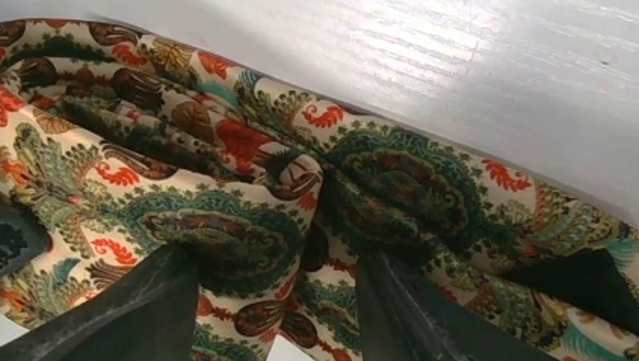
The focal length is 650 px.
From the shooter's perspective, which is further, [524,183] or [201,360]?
[201,360]

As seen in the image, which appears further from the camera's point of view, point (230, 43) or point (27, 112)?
point (230, 43)

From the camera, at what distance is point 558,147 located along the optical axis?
127 mm

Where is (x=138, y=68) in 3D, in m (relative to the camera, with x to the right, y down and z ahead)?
(-0.049, -0.030, 0.174)

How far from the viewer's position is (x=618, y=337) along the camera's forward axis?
126 mm

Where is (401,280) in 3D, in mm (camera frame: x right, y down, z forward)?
(14, 17, 115)

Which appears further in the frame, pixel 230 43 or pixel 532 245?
pixel 230 43

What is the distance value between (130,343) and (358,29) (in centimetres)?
8.4

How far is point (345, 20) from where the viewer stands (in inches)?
5.61

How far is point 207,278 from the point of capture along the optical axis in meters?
0.14

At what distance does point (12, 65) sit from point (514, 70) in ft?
0.39

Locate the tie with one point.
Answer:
(257,203)

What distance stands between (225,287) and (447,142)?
58 millimetres

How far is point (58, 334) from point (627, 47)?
0.10 m

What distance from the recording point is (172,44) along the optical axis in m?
0.17

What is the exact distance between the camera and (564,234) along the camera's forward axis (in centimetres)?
12.6

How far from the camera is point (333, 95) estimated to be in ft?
0.50

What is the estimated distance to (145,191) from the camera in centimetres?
13.8
